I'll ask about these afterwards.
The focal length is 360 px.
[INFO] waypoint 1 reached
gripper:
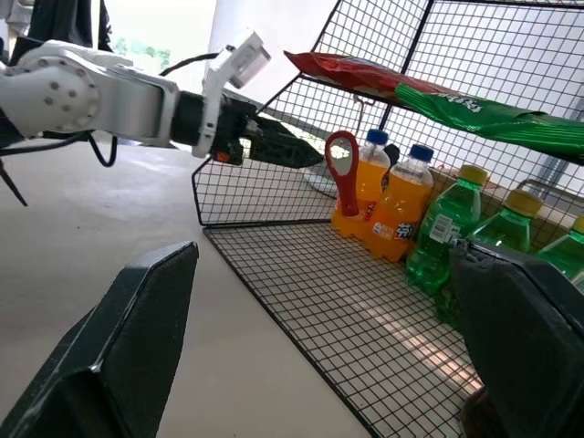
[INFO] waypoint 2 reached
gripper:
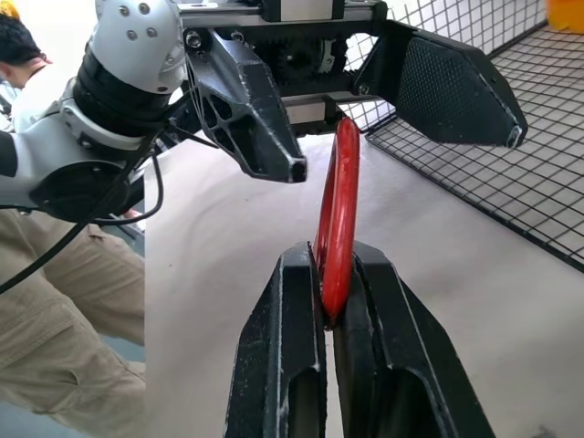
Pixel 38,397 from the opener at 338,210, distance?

They're about 879 millimetres apart.

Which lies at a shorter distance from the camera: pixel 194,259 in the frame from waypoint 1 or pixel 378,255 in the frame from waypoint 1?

Pixel 194,259 in the frame from waypoint 1 is the nearer one.

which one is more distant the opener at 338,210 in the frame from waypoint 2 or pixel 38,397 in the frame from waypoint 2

I think pixel 38,397 in the frame from waypoint 2.

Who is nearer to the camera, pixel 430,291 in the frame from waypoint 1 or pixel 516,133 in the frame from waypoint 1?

Pixel 516,133 in the frame from waypoint 1 is nearer.

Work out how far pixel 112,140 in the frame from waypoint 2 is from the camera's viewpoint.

240 millimetres from the camera.

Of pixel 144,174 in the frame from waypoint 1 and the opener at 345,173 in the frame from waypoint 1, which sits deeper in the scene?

The more distant is pixel 144,174 in the frame from waypoint 1.

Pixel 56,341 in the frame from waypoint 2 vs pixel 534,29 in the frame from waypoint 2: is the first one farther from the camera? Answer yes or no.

yes

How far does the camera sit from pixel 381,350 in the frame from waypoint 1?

Depth: 325 millimetres.

